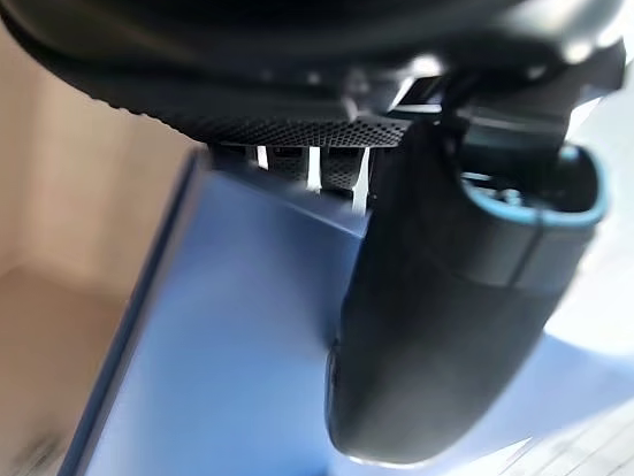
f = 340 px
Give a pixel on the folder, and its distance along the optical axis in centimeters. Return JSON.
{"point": [223, 376], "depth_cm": 10.1}
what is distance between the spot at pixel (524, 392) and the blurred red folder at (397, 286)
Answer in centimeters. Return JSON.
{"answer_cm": null}
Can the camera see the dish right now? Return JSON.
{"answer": false}
